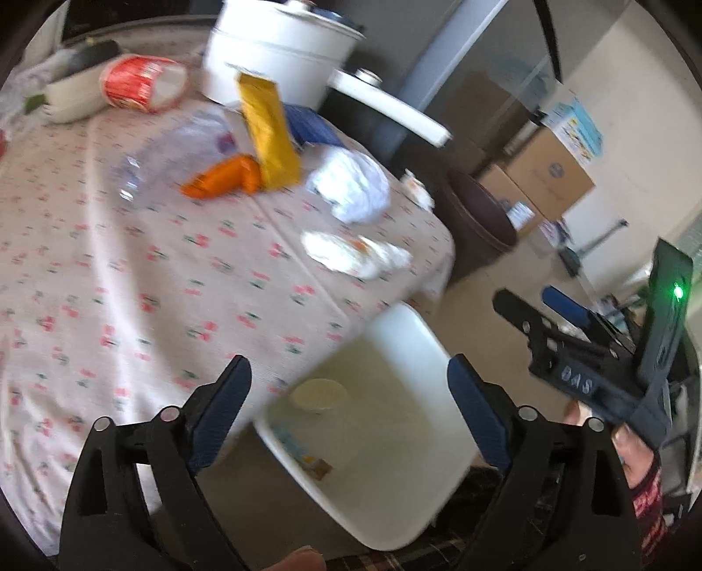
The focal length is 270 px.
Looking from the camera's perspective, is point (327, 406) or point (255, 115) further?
point (327, 406)

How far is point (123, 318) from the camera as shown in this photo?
0.414ft

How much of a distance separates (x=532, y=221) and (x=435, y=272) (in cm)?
99.9

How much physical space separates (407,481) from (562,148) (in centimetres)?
122.4

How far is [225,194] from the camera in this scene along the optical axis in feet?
0.72

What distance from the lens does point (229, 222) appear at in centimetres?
20.6

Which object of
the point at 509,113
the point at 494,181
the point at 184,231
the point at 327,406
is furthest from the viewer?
the point at 494,181

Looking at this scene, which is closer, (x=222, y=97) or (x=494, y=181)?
(x=222, y=97)

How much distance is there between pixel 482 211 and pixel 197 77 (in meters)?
0.77

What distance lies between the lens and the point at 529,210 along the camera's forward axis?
3.138ft

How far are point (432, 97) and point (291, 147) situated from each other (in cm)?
32.9

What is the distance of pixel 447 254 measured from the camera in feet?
1.10

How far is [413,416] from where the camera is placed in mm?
387

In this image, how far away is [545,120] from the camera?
76.8cm

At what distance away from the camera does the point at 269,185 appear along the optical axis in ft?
0.78

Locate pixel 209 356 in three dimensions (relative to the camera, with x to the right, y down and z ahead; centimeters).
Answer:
(-8.5, 4.2, 14.3)

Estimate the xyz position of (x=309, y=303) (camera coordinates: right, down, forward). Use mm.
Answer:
(-30, 12, 198)
